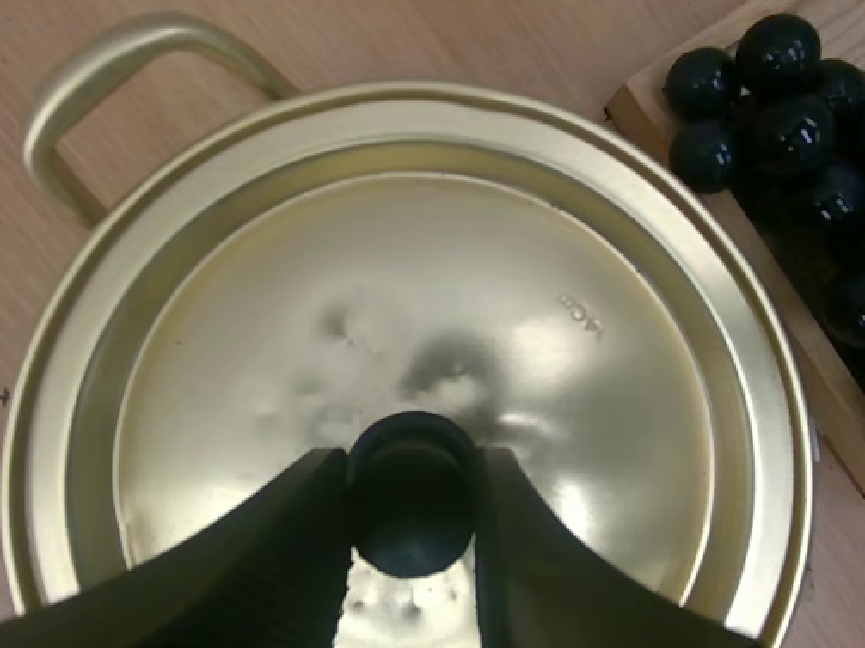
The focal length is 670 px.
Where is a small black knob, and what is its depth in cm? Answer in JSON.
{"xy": [411, 497], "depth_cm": 11.9}
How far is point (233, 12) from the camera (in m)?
0.217
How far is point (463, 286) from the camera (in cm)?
14.9
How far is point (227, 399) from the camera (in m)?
0.147
